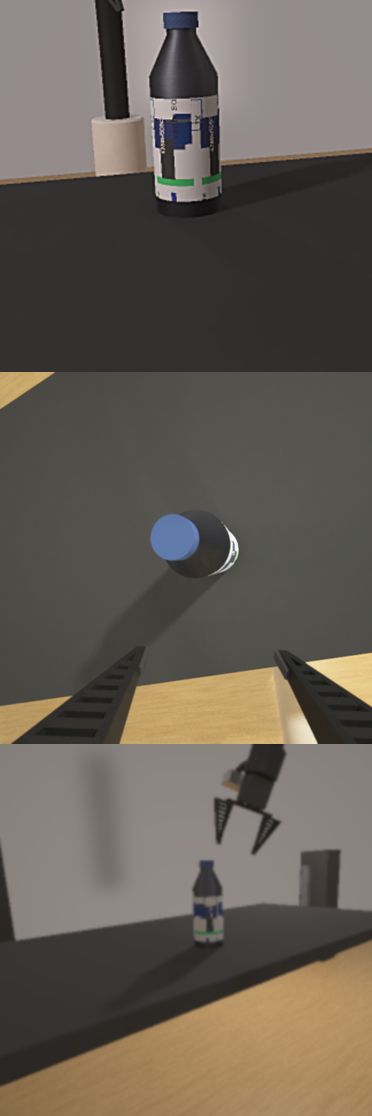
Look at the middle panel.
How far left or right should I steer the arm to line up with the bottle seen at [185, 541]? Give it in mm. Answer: Roughly 15 millimeters to the left for the bottle seen at [185, 541].
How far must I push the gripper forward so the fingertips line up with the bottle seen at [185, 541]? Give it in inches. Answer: Approx. 1.3 inches.
